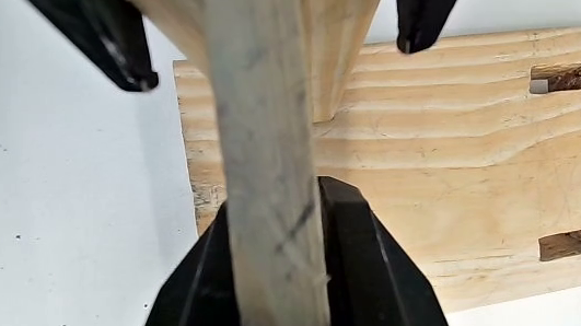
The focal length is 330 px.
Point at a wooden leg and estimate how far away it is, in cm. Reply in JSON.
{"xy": [253, 134], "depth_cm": 5.4}
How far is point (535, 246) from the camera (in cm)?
14.2
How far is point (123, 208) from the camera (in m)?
0.162
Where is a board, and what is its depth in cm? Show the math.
Pixel: (476, 166)
Edges: (469, 36), (492, 302)
Span in pixels = sqrt((492 - 469)^2 + (302 - 36)^2) = 267 px
Actual span ≈ 11.1 cm
Distance from the camera = focal length * actual span / span in pixels = 330 * 11.1 / 267 = 13.7 cm
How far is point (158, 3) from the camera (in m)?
0.063
